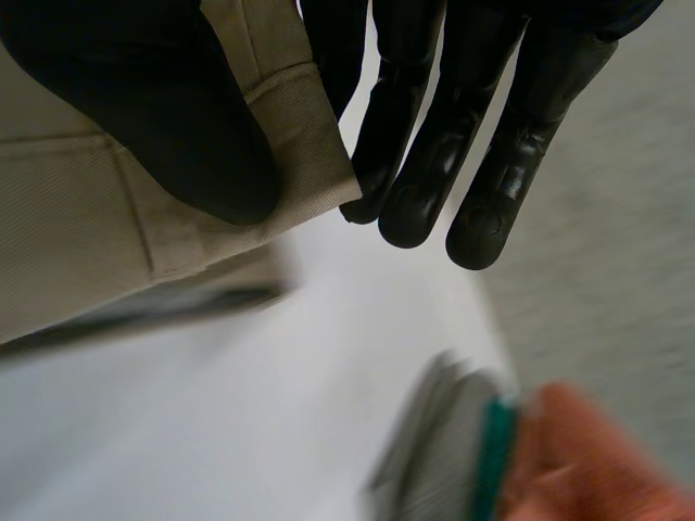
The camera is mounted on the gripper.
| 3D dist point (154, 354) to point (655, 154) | 59.0cm |
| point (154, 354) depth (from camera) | 16.6cm |
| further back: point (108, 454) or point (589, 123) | Point (589, 123) |
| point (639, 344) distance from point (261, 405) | 58.7cm |
